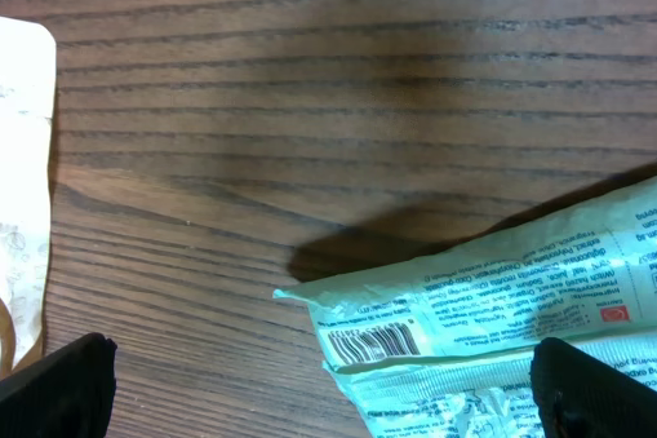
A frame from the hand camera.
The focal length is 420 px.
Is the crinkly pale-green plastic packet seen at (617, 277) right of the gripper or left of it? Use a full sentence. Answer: Aligning the TCP with the crinkly pale-green plastic packet seen at (617, 277) requires a shift to the right.
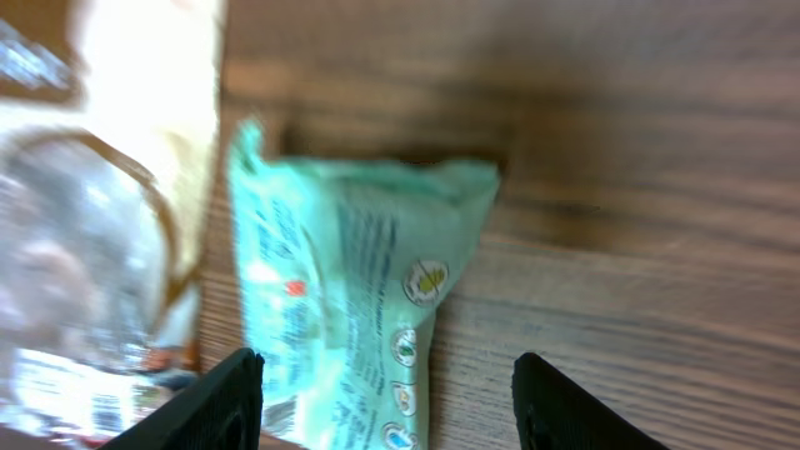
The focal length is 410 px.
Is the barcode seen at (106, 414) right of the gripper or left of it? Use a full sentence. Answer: Aligning the TCP with the barcode seen at (106, 414) requires a shift to the left.
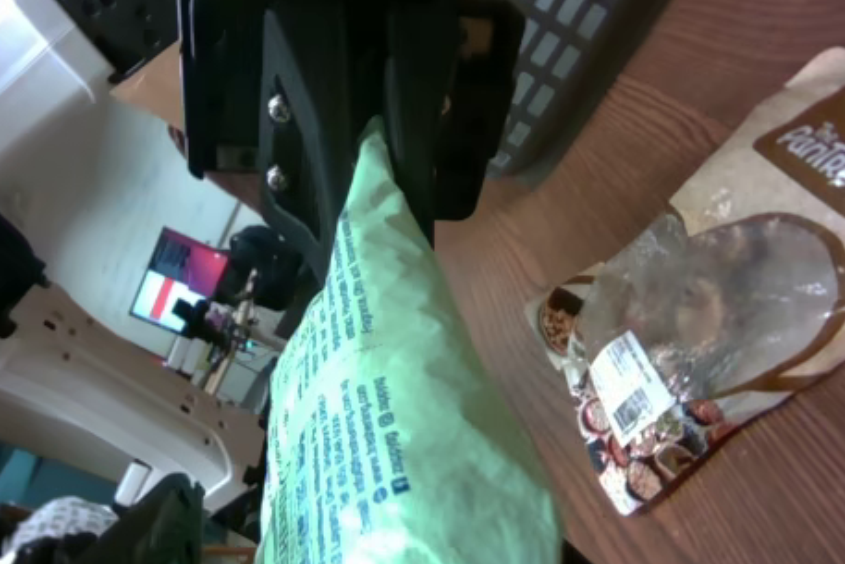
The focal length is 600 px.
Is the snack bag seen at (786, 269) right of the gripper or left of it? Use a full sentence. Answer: Aligning the TCP with the snack bag seen at (786, 269) requires a shift to the right.
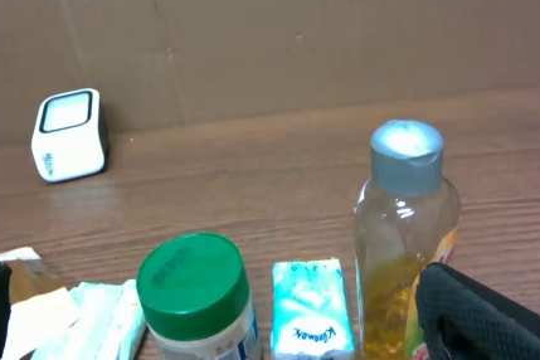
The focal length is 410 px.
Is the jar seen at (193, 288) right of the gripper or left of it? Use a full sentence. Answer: Aligning the TCP with the jar seen at (193, 288) requires a shift to the left.
